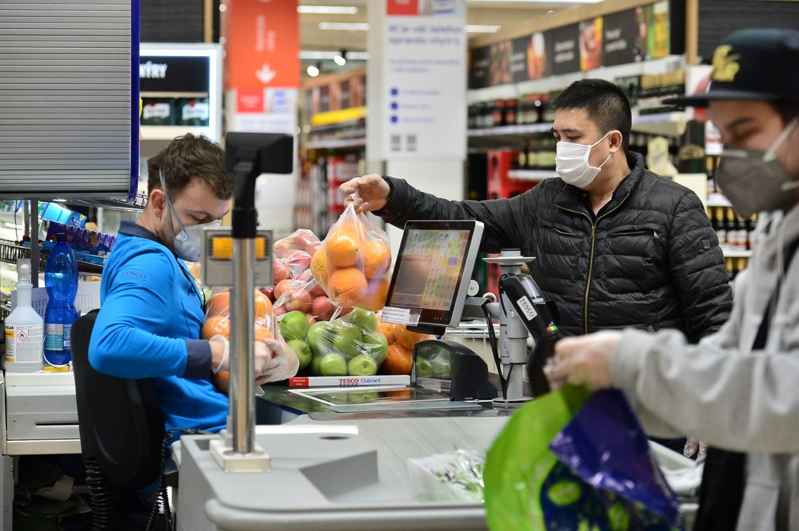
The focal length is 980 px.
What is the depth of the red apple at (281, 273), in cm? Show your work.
Edge pixels: (276, 259), (276, 284)
Physical size ≈ 8.5 cm
Size in the image = 284 - 259 = 25 px
Distance from the camera = focal length * physical size / size in the image = 980 * 8.5 / 25 = 333.2 cm
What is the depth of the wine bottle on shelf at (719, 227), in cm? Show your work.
Edge pixels: (718, 207), (722, 247)
Physical size ≈ 28.6 cm
Size in the image = sqrt((722 - 718)^2 + (247 - 207)^2) = 40 px
Distance from the camera = focal length * physical size / size in the image = 980 * 28.6 / 40 = 700.7 cm
